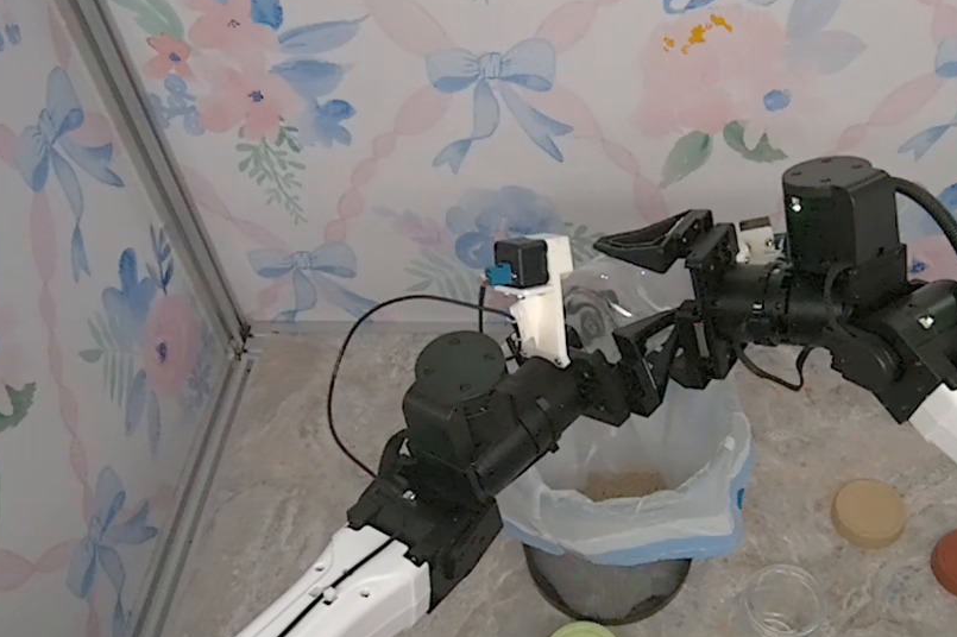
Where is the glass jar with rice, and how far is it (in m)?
(788, 604), 0.971 m
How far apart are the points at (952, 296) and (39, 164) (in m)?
0.84
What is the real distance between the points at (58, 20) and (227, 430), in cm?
49.5
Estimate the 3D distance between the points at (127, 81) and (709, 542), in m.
0.79
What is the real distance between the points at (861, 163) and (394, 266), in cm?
76.6
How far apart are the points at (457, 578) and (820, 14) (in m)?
0.72
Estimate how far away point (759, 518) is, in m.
1.04
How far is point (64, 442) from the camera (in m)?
0.90
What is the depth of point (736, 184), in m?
1.09
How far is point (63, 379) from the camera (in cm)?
88.4
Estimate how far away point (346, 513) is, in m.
0.57
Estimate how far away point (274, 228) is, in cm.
113.9
